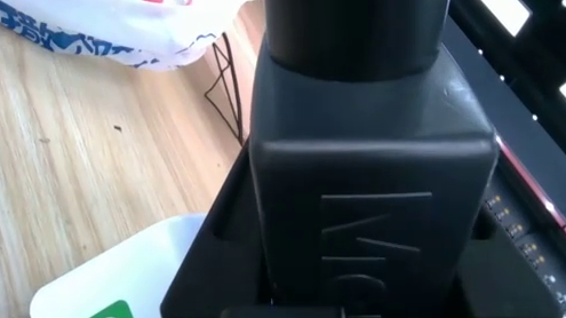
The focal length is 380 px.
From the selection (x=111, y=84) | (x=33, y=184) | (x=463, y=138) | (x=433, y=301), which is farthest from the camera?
(x=111, y=84)

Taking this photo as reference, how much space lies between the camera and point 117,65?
0.959 feet

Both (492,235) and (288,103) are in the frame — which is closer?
(288,103)

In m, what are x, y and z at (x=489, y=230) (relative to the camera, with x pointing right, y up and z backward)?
(0.048, -0.016, -0.083)

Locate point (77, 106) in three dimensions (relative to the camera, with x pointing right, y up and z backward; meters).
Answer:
(-0.115, 0.029, -0.214)

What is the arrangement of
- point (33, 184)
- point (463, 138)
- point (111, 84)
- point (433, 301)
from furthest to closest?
point (111, 84), point (33, 184), point (433, 301), point (463, 138)

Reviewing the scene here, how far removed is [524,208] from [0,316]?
2.42 metres

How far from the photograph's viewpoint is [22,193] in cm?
14.8

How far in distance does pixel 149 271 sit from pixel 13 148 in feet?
0.29

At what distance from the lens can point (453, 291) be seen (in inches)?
2.94

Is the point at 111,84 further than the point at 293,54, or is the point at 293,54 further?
the point at 111,84

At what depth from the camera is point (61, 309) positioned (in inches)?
4.53

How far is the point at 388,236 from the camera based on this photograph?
0.06 m

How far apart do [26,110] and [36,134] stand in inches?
0.53

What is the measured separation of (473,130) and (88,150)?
195mm

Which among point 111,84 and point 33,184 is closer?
point 33,184

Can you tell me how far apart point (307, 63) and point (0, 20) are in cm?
20.2

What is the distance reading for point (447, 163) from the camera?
5.5 cm

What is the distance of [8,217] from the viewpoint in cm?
13.7

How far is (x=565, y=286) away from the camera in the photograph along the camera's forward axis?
1.86m

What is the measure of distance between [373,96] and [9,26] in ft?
0.71

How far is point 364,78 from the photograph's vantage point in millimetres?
61

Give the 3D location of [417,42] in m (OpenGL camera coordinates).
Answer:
(0.022, 0.019, -0.059)
